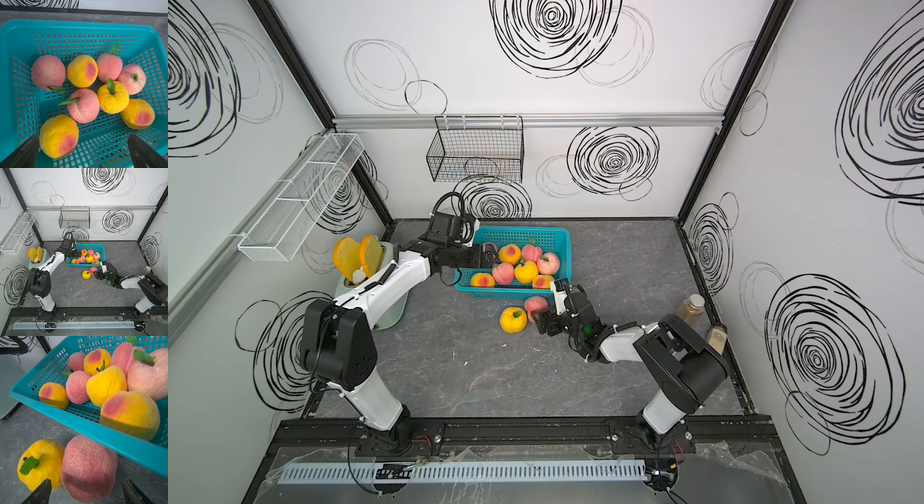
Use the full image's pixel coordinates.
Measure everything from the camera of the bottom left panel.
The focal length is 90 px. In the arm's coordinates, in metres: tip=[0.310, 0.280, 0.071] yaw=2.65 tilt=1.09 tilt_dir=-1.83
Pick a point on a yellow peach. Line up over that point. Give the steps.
Yellow peach: at (43, 462)
Spot straight below the gripper: (89, 473)
Offset right in the image ≈ -0.072 m
Offset up in the image ≈ 0.015 m
Image right, in the arm's axes = (cos(yaw), sin(yaw)) = (cos(2.65), sin(2.65)) = (-0.882, 0.472)
Image up, in the arm's axes = (-sin(yaw), cos(yaw)) = (-0.472, -0.882)
Move = offset right * image right + offset up * image up = -0.072 * (-0.882, 0.472) + 0.015 * (-0.472, -0.882) = (0.056, -0.047) m
New position = tip + move = (0.310, 0.280) + (0.056, -0.047) = (0.366, 0.233) m
Length of the move = sqrt(0.056^2 + (-0.047)^2) = 0.073 m
Lined up before moving (within 0.02 m)? 0.073 >= 0.02, so no
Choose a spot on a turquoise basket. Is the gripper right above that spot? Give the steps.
Turquoise basket: at (130, 446)
Spot straight below the gripper: (89, 473)
Offset right in the image ≈ 0.044 m
Offset up in the image ≈ 0.010 m
Image right, in the arm's axes = (cos(yaw), sin(yaw)) = (cos(2.65), sin(2.65)) = (-0.882, 0.472)
Image up, in the arm's axes = (-sin(yaw), cos(yaw)) = (-0.472, -0.882)
Move = offset right * image right + offset up * image up = 0.044 * (-0.882, 0.472) + 0.010 * (-0.472, -0.882) = (-0.044, 0.012) m
New position = tip + move = (0.310, 0.280) + (-0.044, 0.012) = (0.266, 0.292) m
Length of the move = sqrt((-0.044)^2 + 0.012^2) = 0.046 m
Lined up (within 0.02 m)? 0.046 >= 0.02, so no
